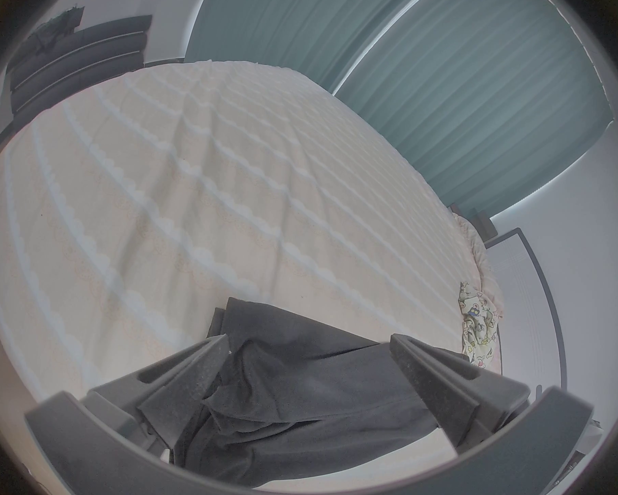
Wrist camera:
Input: How far back from the lens is point [243, 115] (millimeters)? Reply in plain English.
Output: Point [243, 115] sits about 310 millimeters away.
Input: Which is closer to where the photo was taken from, point [398, 350] or point [191, 108]? Reply in plain English.
Output: The nearer one is point [398, 350].
Input: what depth is point [261, 256] at
I need it in millimeters. Reply in plain English.
Output: It's about 200 millimeters away.
Input: Which of these two is further from the camera: point [405, 403], point [417, 231]? Reply in plain English.
Output: I'd go with point [417, 231].
Input: Is the camera more than 550 millimeters away from point [338, 305]? Return a boolean.
Output: false
Input: What is the direct line distance between point [243, 115] and point [191, 108] (millimeters)? Reply in plain English.
Output: Roughly 108 millimeters in a straight line.
Input: Point [338, 305] from point [405, 403], distance (millimeters)? Reply in plain English.
Output: Somewhere around 190 millimeters.
